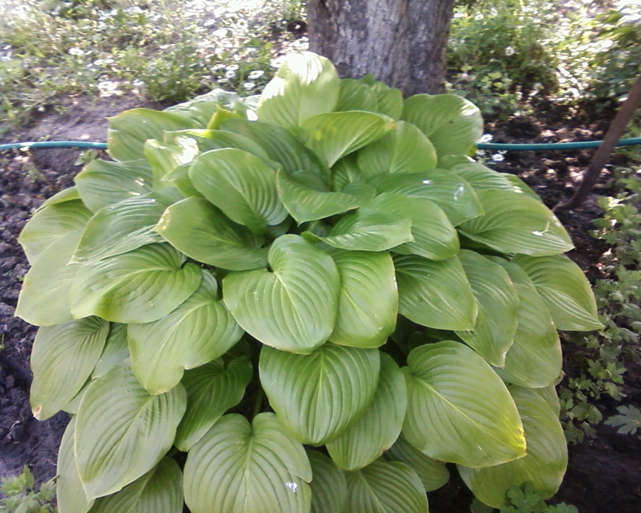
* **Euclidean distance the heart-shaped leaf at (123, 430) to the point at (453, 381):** 489 mm
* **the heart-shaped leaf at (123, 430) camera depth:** 833 mm
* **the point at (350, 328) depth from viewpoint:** 798 mm
